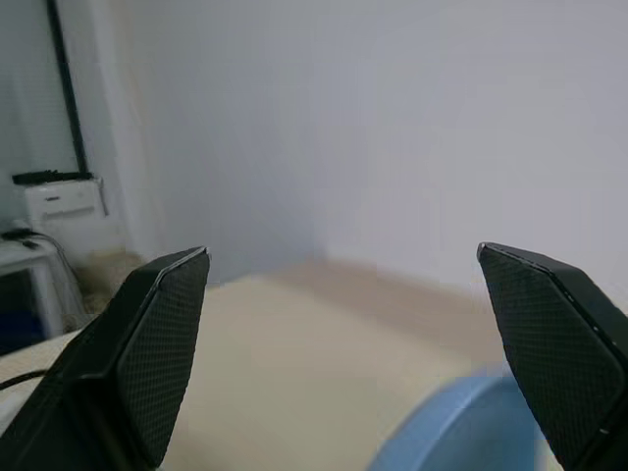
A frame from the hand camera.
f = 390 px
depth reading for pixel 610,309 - 2.5 inches
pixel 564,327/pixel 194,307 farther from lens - pixel 194,307
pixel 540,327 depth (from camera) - 2.9 inches
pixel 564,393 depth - 2.7 inches
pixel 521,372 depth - 3.3 inches
